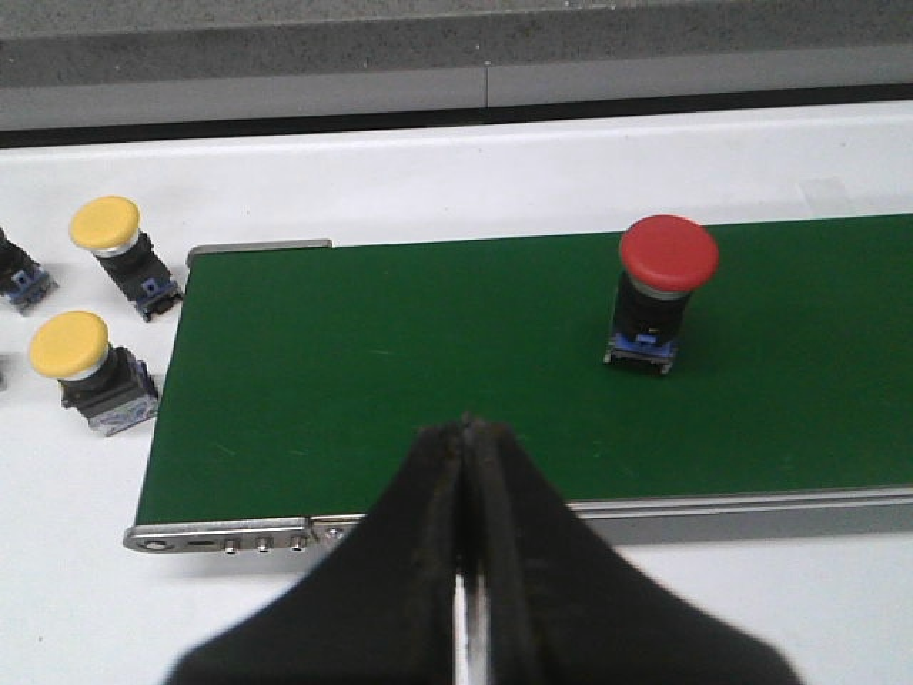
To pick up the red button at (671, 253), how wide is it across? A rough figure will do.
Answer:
Somewhere near 4 cm.
